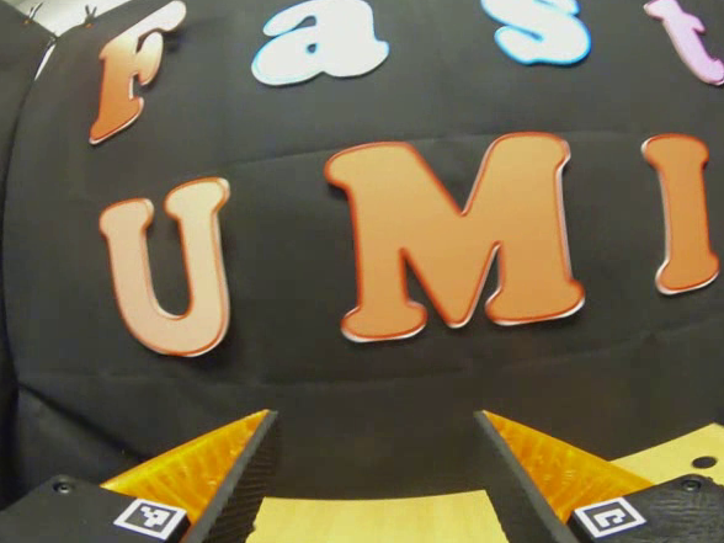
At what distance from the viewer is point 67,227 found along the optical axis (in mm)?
628

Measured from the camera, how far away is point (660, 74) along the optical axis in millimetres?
485

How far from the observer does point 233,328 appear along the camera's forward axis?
60.4 cm

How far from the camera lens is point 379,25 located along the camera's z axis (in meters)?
0.544

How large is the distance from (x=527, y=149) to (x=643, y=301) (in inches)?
13.65

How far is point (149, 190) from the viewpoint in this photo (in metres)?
0.605

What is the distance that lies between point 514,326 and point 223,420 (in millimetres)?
523

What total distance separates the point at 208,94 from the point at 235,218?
0.262 meters

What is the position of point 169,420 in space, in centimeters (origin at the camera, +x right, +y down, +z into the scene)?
(-36.6, 32.4, 63.7)

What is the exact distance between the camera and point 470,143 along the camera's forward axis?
54.7 cm

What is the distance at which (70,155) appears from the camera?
618 millimetres

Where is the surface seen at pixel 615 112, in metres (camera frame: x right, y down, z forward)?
(0.426, -0.300, 0.513)

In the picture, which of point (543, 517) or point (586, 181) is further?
point (586, 181)

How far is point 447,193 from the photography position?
0.547 meters

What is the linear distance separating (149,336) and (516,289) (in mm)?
618

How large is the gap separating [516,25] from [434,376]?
68.8cm

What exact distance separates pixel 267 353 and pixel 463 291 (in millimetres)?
323

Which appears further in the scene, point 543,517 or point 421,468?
point 421,468

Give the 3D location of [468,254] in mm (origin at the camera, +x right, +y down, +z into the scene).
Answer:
(153, -28, 551)

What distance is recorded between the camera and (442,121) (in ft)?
1.808
